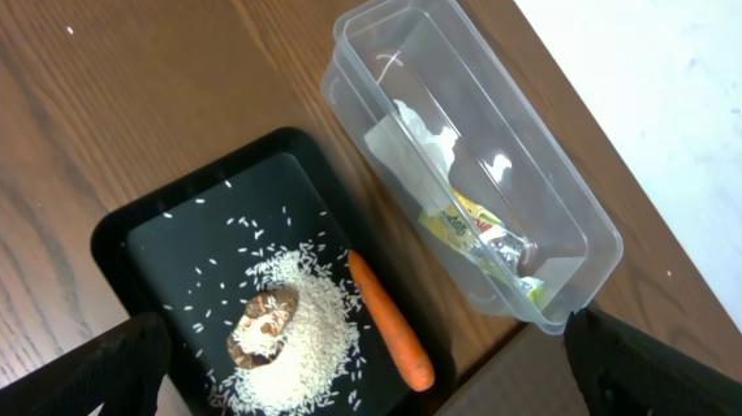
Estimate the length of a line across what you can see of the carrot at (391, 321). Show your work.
True size ≈ 13.0 cm
Edge pixels: (357, 254), (426, 388)
Size in pixels = √((426 - 357)² + (388 - 254)²) = 151 px
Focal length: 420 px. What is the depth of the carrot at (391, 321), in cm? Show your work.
Distance from the camera = focal length · true size / size in pixels = 420 · 13.0 / 151 = 36.2 cm
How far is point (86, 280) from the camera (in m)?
0.317
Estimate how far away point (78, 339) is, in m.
0.306
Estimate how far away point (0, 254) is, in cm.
30.2
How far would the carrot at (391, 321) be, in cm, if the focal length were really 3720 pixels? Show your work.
Distance from the camera = focal length · true size / size in pixels = 3720 · 13.0 / 151 = 320.3 cm
